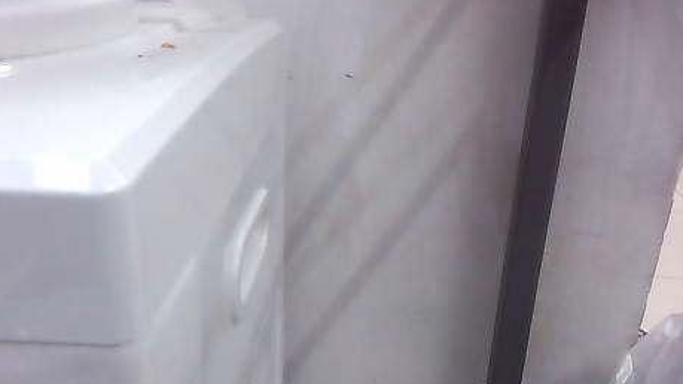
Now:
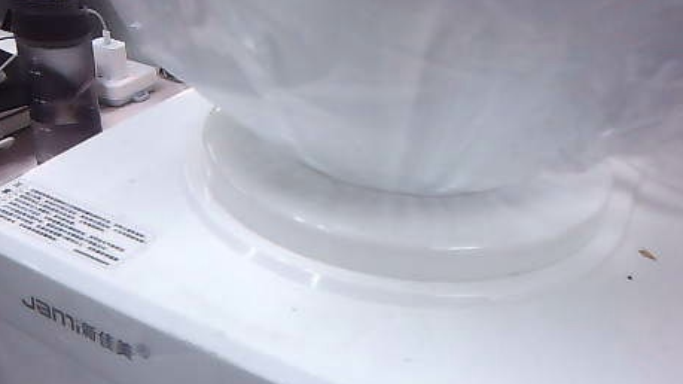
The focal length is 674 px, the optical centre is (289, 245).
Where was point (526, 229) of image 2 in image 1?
[5, 11]
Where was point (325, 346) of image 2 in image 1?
out of view
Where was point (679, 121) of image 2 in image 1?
out of view
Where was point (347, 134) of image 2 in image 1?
out of view
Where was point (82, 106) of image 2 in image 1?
out of view
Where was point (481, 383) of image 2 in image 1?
out of view
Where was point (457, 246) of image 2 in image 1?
out of view
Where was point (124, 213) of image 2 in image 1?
out of view
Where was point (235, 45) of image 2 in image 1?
out of view
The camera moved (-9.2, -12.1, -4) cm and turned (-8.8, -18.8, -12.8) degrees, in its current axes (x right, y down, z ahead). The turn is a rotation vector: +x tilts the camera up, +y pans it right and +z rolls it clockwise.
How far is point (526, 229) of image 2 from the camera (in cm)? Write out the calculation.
In image 1: (5, 11)
Lens distortion: small
Corrected for the turn = (5, 11) rotated by (8.8, 18.8, 12.8) degrees = (298, -126)
Shift in y = -126 − 229 = -355 px
Pixels from centre = -126 − 245 = -371 px
Depth = (focal length × move down − pixels from centre × move ahead) / shift = (674 × (-12.1) − (-371) × (-4)) / (-355) = (-8155.4 − 1484) / (-355) = -9639.4 / (-355) = 27.2 cm
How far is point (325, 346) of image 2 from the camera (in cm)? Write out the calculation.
In image 1: out of view, so can't triangulate
Depth by eye ≈ 24.0 cm
